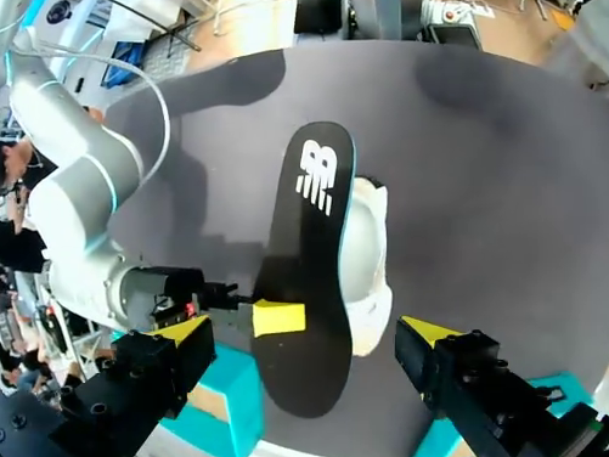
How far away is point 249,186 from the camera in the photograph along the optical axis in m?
0.470

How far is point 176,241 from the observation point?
54.2 cm

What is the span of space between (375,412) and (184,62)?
2.119 metres

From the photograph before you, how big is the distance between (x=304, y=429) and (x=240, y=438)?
0.169 m

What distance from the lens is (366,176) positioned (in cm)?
40.3

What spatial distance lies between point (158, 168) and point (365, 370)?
64.2cm

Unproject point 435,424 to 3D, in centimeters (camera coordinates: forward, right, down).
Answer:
(37.2, 27.6, 41.8)

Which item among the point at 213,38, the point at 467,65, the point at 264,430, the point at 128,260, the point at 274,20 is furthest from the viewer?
the point at 213,38

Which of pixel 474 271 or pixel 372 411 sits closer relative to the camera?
pixel 474 271

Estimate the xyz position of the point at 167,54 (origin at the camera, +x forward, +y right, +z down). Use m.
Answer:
(1.469, -1.091, -1.370)

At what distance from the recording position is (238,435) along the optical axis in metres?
0.404

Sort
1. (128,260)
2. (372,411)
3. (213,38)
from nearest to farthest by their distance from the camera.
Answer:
(128,260) → (372,411) → (213,38)

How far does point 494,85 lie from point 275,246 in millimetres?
459

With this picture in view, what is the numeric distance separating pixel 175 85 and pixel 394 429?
97.2cm

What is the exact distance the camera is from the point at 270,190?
458mm

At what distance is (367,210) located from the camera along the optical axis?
32.2 cm

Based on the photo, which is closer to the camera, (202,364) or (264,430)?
(202,364)

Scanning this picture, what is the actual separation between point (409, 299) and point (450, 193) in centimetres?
18.9

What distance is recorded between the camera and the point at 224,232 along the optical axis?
0.497 m

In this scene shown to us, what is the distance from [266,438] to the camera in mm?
536

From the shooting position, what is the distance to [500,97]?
12.20 inches

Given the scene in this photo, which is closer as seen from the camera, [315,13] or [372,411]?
[372,411]

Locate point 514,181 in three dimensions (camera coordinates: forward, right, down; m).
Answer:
(0.322, 0.355, -0.077)
